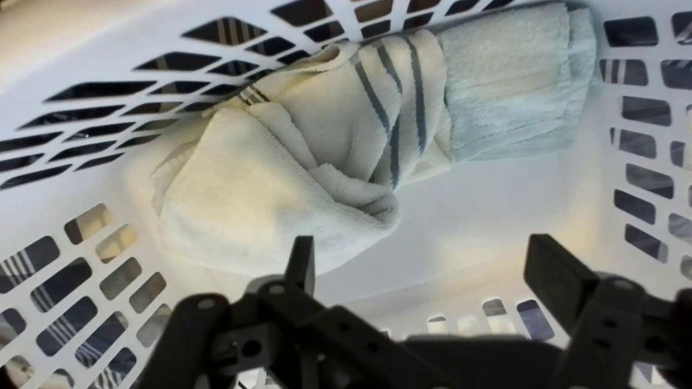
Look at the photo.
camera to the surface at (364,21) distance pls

274 mm.

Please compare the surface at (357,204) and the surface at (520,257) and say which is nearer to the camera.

The nearer one is the surface at (357,204).

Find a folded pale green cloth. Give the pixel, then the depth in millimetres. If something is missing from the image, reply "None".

(508,86), 348 mm

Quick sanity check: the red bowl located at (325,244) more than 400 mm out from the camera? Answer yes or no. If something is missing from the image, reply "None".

None

